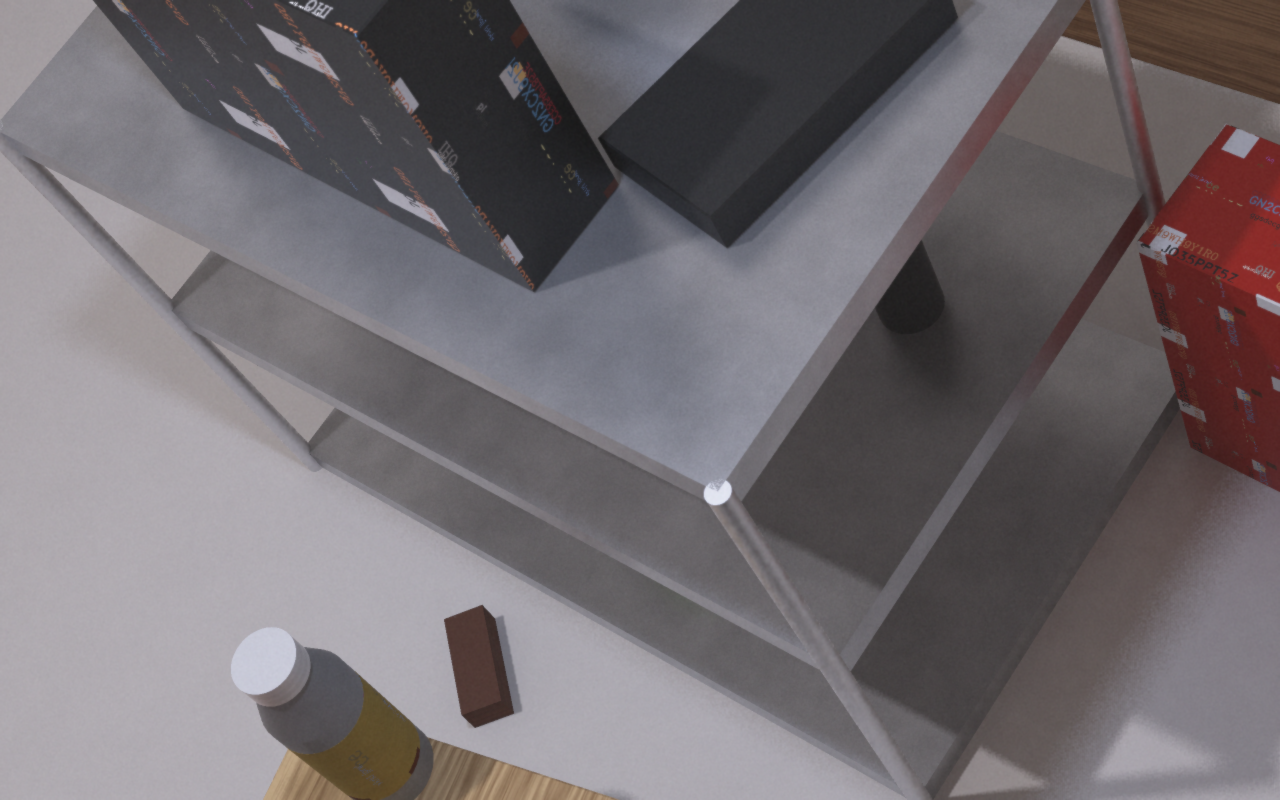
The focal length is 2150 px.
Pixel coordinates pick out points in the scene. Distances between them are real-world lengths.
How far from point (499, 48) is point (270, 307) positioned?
0.363 m

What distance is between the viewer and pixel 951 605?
1.045 m

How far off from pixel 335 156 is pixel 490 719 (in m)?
0.379

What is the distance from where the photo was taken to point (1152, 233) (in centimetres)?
91.5

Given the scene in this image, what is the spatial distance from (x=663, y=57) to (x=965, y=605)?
13.04 inches

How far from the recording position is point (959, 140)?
2.609 ft

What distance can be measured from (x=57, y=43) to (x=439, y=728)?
0.650m

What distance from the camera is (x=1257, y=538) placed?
102.8 cm

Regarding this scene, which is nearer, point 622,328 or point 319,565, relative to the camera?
point 622,328

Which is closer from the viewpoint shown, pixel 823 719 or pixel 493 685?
pixel 823 719

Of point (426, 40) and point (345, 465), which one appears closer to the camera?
point (426, 40)

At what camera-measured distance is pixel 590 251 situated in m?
0.828

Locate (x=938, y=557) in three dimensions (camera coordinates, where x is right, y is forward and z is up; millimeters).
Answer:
(147, 1061, -78)

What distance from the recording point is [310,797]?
99.2 cm

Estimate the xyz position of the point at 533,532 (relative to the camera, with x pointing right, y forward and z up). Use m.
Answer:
(-0.057, 1.149, -0.071)

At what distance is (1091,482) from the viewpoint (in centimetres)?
105.3

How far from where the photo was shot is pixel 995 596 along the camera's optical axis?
104.0cm

